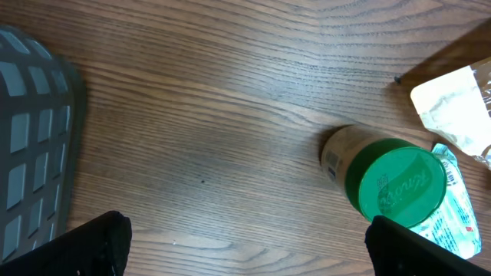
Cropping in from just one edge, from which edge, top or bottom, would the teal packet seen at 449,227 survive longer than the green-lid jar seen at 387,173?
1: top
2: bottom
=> 1
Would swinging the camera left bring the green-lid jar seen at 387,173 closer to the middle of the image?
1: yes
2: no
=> 2
